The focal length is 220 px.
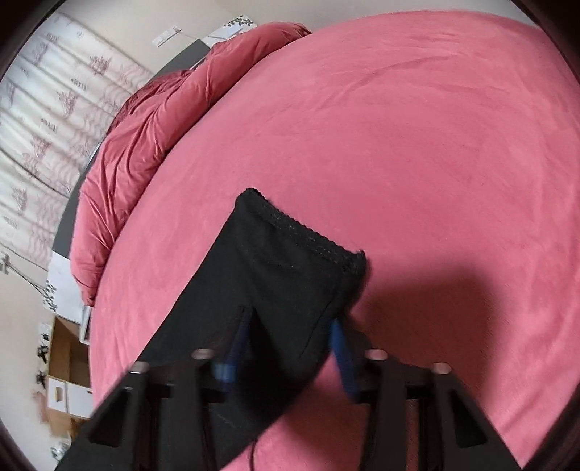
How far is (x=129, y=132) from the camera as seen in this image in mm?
724

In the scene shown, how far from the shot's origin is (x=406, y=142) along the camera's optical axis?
0.146 metres

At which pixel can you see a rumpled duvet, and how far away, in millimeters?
(144, 138), 671 millimeters

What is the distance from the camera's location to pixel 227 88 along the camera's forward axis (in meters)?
0.688

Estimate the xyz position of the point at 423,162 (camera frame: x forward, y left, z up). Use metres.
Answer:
(0.132, -0.100, 0.064)

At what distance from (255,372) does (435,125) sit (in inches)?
9.20

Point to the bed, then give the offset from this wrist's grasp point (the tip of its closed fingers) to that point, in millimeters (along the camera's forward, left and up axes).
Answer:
(417, 145), offset (11, -101, 119)

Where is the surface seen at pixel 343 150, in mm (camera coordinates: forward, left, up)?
(181, -50, 90)

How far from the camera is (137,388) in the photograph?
0.178ft

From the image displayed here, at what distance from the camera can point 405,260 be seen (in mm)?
115

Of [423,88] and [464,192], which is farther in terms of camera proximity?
[423,88]

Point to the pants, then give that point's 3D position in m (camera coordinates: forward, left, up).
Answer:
(286,275), at (0.142, 0.001, -0.016)

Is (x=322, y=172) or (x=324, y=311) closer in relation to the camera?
(x=324, y=311)

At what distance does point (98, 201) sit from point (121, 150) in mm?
239

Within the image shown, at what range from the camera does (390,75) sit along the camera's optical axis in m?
0.191

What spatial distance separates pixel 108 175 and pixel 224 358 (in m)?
1.002

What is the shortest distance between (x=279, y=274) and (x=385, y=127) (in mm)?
158

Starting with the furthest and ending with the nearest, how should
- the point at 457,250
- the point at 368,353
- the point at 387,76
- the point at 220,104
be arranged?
1. the point at 220,104
2. the point at 387,76
3. the point at 457,250
4. the point at 368,353

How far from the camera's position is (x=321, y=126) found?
0.215 meters

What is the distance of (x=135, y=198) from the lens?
0.695 metres
